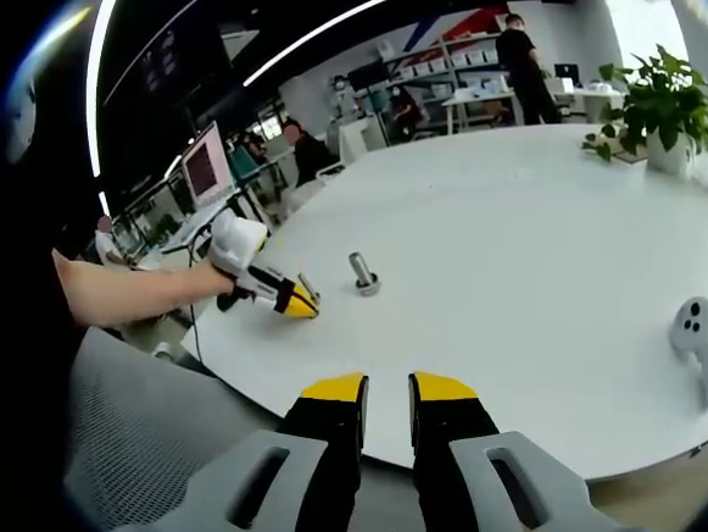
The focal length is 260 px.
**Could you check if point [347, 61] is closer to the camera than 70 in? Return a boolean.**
false

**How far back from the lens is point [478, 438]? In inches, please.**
2.2

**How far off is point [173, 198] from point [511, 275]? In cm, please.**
557.8

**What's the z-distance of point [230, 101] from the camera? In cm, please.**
174.5

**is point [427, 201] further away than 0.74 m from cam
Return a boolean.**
false

